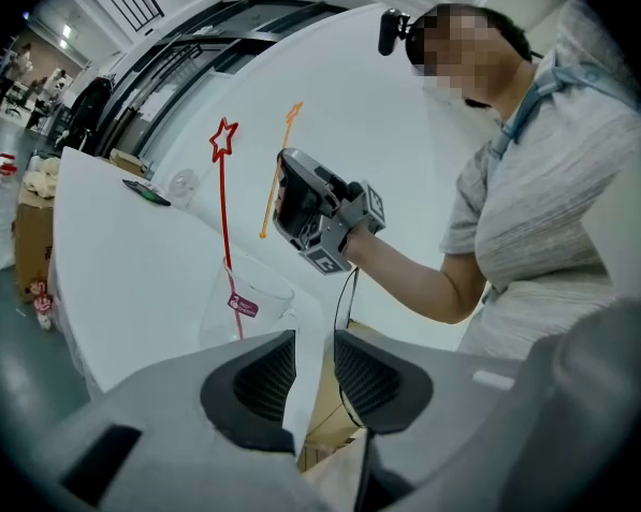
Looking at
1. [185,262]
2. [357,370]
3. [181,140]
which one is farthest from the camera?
[181,140]

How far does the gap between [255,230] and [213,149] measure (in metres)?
0.55

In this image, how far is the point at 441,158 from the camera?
81.7 centimetres

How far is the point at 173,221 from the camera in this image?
1.319 feet

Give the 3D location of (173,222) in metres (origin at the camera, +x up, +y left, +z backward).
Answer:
(0.103, 0.460, -0.397)

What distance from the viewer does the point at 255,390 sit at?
6.2 cm

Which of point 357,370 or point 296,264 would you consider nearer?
point 357,370

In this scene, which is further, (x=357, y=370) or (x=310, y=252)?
(x=310, y=252)

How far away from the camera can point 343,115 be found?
0.76m

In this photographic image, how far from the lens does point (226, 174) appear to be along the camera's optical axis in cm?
73.5

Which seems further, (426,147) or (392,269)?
(426,147)

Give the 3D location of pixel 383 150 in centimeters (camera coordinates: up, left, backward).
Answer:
(59.0, -36.0, -78.9)

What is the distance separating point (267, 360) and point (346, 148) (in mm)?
957

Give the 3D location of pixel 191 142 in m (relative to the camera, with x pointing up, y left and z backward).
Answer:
(0.687, 0.773, -0.692)

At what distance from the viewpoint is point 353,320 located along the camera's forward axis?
0.83m

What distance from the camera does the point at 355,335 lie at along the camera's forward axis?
99 mm

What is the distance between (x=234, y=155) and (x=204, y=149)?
0.696ft

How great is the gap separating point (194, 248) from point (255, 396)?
43.7 centimetres

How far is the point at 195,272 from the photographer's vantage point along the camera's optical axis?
0.29 m

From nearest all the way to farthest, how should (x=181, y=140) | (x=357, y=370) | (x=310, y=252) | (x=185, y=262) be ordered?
(x=357, y=370), (x=310, y=252), (x=185, y=262), (x=181, y=140)

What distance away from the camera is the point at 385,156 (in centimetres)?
79.2

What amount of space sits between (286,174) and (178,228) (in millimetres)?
421

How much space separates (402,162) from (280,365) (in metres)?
1.05
